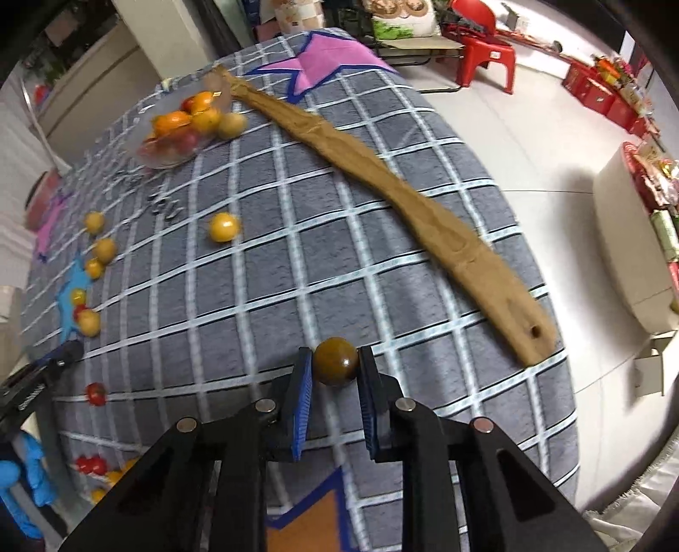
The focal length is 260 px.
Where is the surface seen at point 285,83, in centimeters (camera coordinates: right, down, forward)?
(-5.4, -23.2, 22.4)

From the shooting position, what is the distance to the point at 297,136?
0.600 ft

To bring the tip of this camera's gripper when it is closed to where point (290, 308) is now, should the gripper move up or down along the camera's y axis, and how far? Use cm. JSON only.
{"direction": "up", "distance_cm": 2.6}

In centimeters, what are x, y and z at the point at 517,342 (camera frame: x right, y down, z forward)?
(10.0, 2.9, 11.4)

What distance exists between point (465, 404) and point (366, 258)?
100 mm

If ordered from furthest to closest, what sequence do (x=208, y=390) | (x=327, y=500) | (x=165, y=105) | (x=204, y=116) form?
1. (x=165, y=105)
2. (x=204, y=116)
3. (x=208, y=390)
4. (x=327, y=500)

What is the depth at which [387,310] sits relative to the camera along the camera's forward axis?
0.139m

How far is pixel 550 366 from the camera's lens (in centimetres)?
11.1

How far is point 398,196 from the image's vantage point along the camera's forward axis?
0.150m

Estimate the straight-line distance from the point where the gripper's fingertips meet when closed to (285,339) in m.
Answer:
0.032

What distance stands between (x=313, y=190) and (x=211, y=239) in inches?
3.18

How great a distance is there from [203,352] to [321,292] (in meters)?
0.085

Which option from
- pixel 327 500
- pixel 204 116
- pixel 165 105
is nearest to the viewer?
pixel 327 500

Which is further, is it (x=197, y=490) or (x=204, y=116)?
(x=204, y=116)

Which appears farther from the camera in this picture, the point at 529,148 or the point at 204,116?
the point at 529,148

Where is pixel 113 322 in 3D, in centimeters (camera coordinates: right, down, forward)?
(-19.2, 2.9, 16.8)

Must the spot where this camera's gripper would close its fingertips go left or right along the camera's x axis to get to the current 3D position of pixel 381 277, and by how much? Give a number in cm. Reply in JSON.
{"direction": "right", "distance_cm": 2.6}

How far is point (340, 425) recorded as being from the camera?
12.6 centimetres

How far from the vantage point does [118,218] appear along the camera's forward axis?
20.6 centimetres

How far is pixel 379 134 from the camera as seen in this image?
0.177 m

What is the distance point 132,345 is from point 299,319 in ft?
0.467

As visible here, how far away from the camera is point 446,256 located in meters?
0.135

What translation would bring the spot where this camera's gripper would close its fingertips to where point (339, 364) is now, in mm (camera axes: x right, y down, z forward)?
(2, -4, -20)

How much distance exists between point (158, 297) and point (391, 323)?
0.167 m

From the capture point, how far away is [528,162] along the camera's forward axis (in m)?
0.782

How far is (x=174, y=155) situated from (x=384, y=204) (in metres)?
0.198
